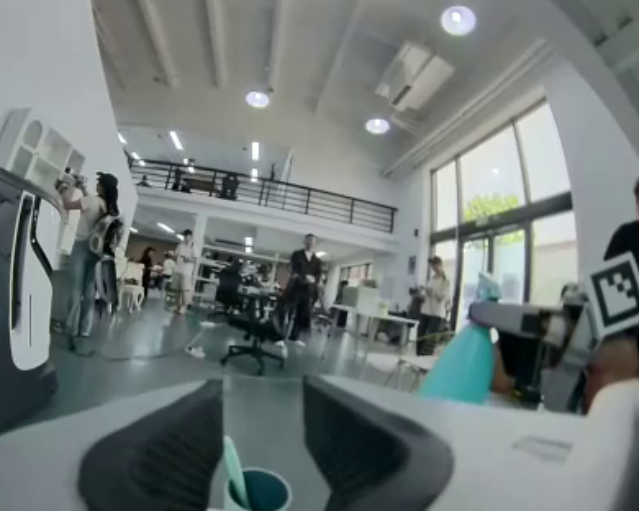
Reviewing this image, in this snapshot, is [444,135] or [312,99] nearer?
[444,135]

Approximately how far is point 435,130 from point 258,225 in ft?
14.50

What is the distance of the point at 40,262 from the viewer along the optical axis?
0.61m

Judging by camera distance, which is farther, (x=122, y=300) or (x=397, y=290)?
(x=397, y=290)

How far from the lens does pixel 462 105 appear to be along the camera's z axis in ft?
13.64

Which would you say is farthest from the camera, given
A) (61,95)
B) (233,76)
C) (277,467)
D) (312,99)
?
(312,99)

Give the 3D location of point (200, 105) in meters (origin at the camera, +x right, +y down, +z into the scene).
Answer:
(-2.854, -3.948, 5.286)

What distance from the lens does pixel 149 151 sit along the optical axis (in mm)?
6395

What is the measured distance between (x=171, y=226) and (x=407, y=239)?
19.207ft

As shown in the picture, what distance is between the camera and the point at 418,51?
11.434 ft

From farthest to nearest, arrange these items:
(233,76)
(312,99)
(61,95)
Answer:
(312,99), (233,76), (61,95)

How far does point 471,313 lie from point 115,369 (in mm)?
1939

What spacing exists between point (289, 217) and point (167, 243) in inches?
122.43

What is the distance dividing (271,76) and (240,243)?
4.22 metres

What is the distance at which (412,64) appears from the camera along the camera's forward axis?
12.389 feet

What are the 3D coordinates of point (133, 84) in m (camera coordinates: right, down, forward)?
(-4.618, -4.715, 4.553)

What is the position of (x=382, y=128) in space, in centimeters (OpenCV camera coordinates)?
(146.1, -273.1, 519.8)

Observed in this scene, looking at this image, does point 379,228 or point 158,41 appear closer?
point 158,41

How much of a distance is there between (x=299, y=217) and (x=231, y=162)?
3368 millimetres

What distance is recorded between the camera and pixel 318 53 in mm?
4507

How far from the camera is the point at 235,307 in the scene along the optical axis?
164.11 inches

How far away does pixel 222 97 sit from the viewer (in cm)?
542.9

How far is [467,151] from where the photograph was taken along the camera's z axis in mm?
5104
